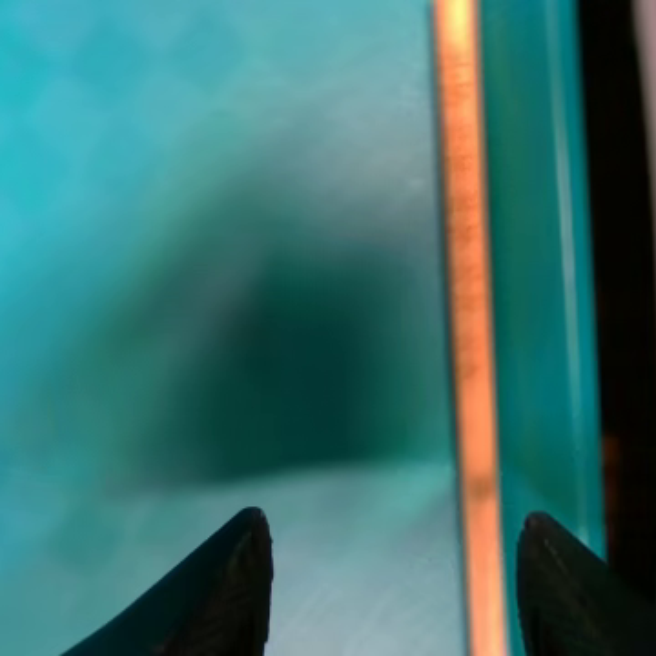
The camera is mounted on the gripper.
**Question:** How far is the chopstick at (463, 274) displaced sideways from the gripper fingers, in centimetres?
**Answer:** right: 1.4cm

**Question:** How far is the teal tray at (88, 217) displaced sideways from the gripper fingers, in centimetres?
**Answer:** left: 5.7cm

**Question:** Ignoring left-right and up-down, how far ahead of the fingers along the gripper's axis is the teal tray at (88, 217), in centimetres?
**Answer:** 3.7cm

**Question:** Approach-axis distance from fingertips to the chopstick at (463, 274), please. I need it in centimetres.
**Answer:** 3.9cm

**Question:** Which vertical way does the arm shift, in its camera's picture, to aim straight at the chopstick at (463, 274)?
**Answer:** up

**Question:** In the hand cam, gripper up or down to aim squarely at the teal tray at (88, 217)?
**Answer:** up

